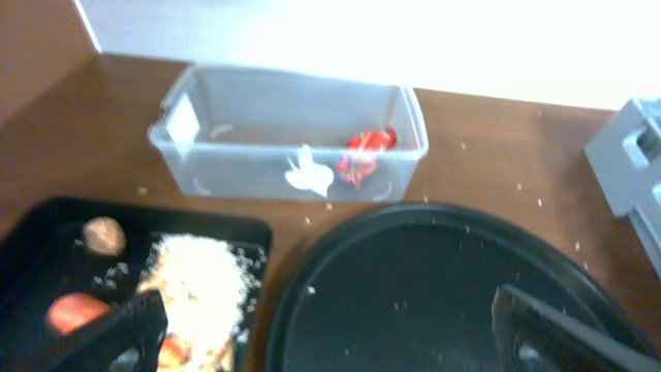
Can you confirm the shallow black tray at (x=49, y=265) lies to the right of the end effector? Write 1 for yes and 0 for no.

0

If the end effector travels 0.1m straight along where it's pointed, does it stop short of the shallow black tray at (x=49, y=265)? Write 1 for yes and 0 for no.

1

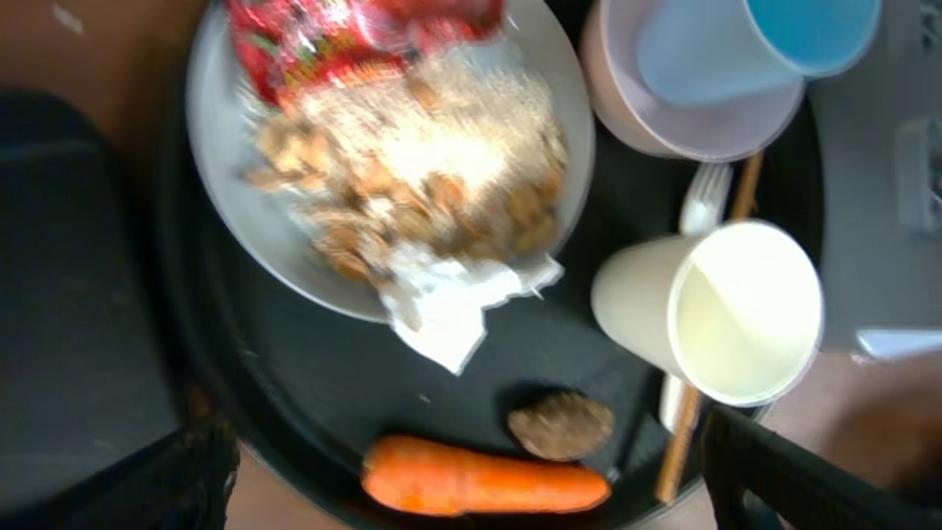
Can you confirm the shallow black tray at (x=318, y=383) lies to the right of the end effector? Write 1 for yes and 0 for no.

0

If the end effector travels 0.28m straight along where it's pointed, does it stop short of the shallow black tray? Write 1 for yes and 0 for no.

0

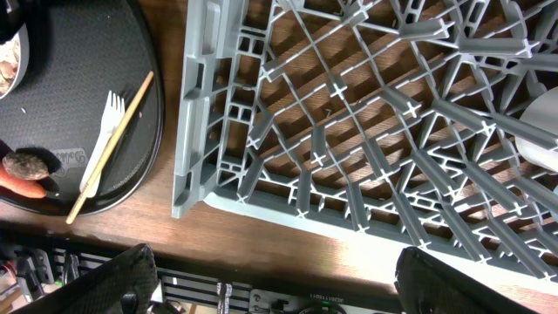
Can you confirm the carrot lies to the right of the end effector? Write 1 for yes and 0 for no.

0

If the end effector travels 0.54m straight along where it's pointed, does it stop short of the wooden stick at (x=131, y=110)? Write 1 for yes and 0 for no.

0

